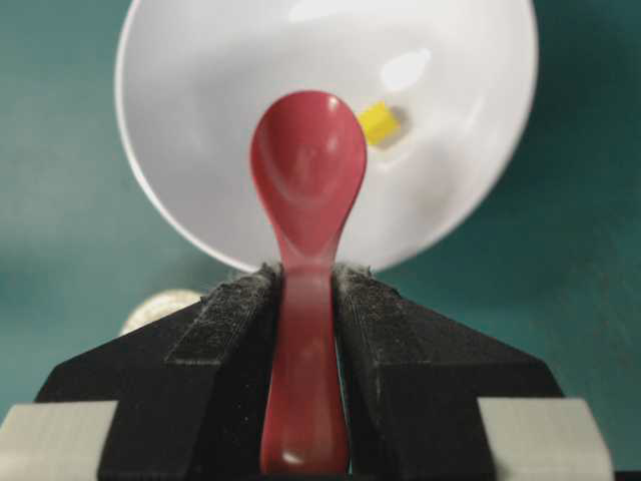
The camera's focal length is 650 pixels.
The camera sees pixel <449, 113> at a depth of twenty-five centimetres.
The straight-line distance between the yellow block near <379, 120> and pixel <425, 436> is nineteen centimetres.
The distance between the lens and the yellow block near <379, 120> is twenty-five centimetres.
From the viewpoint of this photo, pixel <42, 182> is thirty-three centimetres away.
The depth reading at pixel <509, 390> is eight centimetres.
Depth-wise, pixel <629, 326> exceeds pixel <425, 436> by seventeen centimetres.
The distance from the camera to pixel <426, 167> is twenty-five centimetres.
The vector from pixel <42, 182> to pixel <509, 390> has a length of thirty centimetres.
